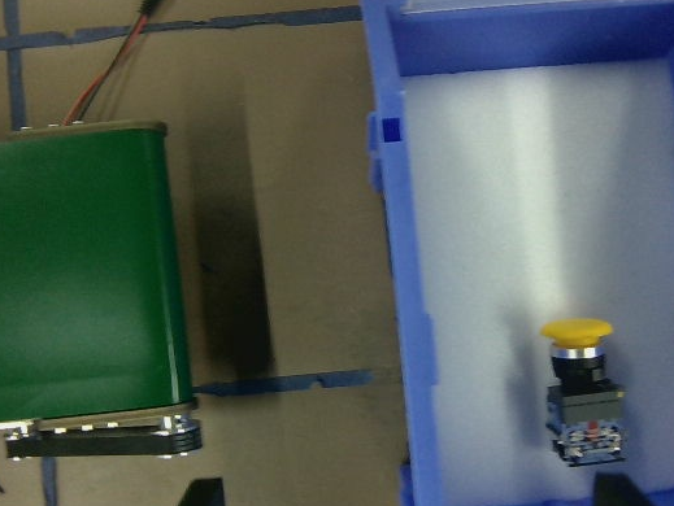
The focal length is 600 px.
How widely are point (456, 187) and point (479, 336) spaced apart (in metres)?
0.091

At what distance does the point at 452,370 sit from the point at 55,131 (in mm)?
260

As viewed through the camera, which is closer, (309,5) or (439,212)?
(439,212)

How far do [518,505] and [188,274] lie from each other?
0.251 metres

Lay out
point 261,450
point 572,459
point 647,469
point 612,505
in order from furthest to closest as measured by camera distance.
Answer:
point 261,450 → point 647,469 → point 572,459 → point 612,505

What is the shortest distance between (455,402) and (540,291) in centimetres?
8.4

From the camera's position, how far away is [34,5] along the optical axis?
1.352 feet

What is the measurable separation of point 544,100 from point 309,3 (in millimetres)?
166

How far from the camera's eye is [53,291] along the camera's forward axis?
0.332 metres

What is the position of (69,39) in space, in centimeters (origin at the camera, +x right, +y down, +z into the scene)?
(-17.6, -14.1, 41.0)

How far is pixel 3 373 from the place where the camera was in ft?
1.083

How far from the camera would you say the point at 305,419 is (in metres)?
0.392

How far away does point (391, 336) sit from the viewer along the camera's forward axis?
0.392m

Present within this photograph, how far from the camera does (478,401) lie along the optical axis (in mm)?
355

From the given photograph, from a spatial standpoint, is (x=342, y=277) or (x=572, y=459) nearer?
(x=572, y=459)

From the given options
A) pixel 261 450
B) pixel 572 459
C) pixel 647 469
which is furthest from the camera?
pixel 261 450

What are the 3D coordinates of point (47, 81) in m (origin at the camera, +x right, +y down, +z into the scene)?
(-0.191, -0.113, 0.410)

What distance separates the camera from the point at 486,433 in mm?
354

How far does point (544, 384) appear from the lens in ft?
1.159

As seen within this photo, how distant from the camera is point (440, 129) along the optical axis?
364 mm

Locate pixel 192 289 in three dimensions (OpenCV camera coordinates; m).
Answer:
(-0.094, 0.024, 0.398)

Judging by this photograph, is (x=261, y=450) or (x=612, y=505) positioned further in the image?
(x=261, y=450)

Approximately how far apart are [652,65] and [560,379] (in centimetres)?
19.8
